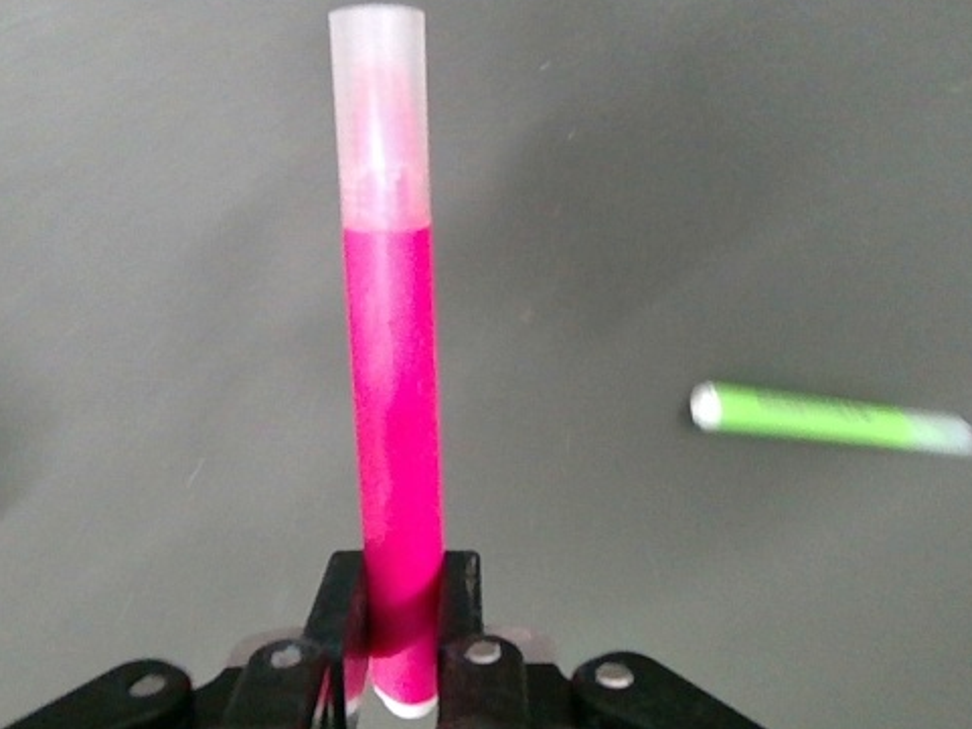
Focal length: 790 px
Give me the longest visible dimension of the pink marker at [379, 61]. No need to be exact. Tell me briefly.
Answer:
Roughly 127 mm.
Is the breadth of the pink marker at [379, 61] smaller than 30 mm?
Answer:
yes
